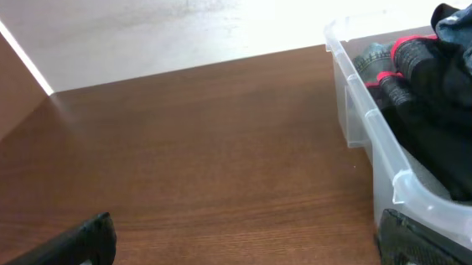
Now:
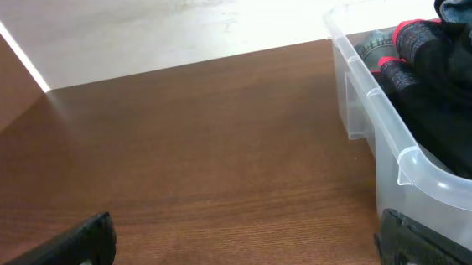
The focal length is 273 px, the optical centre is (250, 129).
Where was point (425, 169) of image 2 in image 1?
[417, 192]
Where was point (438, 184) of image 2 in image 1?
[429, 206]
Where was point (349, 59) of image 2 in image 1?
[348, 77]
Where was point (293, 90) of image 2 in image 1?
[294, 97]
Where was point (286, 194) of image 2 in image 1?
[287, 202]
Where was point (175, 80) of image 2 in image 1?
[178, 84]
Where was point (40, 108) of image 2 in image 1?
[44, 111]
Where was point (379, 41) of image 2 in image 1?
[378, 54]
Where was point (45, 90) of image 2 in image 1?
[49, 93]
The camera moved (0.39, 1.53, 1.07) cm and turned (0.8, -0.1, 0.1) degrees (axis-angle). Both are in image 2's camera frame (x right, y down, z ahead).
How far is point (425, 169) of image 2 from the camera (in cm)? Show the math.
In image 1: (417, 192)
Lens distortion: small
Without the rotation = (417, 192) rotated by (-0.8, 0.1, -0.1) degrees = (418, 196)
Disparity in y = 196 - 169 = 27 px
Pixels from centre = 196 - 129 = 67 px
Depth = (focal length × move down - pixels from centre × move ahead) / disparity = (273 × 1.53 - 67 × 1.07) / 27 = (417.69 - 71.69) / 27 = 346 / 27 = 12.8 cm
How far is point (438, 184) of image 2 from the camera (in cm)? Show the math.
In image 1: (429, 206)
Lens distortion: small
Without the rotation = (429, 206) rotated by (-0.8, 0.1, -0.1) degrees = (431, 210)
Disparity in y = 210 - 184 = 26 px
Pixels from centre = 210 - 129 = 81 px
Depth = (focal length × move down - pixels from centre × move ahead) / disparity = (273 × 1.53 - 81 × 1.07) / 26 = (417.69 - 86.67) / 26 = 331.02 / 26 = 12.7 cm
